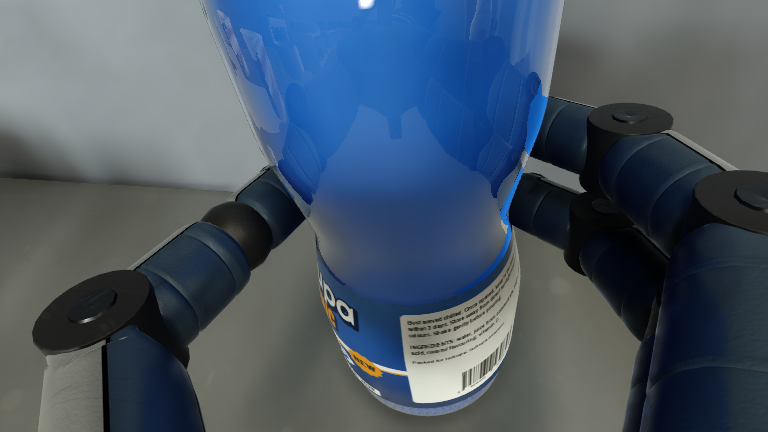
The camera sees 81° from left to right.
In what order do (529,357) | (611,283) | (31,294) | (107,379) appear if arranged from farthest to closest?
1. (31,294)
2. (529,357)
3. (611,283)
4. (107,379)

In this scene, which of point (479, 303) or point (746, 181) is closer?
point (746, 181)

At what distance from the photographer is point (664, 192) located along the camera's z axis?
0.076 m

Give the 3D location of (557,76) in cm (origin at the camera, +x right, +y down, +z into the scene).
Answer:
(7.9, -6.4, 20.5)

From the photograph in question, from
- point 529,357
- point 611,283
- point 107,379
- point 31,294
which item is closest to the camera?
point 107,379

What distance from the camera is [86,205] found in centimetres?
32.4

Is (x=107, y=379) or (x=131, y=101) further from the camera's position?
(x=131, y=101)

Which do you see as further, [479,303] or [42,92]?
[42,92]

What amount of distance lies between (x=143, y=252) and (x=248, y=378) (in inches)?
4.84

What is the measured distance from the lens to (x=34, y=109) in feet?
0.978

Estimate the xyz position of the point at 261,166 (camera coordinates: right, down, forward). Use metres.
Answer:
(-0.080, -0.032, 0.293)

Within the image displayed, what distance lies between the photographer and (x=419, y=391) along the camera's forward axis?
0.144 m

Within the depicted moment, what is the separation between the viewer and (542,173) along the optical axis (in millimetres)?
249

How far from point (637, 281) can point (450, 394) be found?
0.261ft

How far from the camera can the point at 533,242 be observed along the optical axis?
250 millimetres

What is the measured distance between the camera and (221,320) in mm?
242

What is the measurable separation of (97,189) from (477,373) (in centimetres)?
31.8

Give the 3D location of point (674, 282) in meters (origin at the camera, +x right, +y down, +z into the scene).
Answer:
(0.040, 0.009, 0.063)

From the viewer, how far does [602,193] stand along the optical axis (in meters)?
0.098

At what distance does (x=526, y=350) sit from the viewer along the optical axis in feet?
0.685

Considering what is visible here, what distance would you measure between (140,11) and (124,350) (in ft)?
0.703

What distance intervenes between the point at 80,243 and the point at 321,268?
0.248 metres

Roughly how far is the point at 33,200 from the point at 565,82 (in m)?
0.373
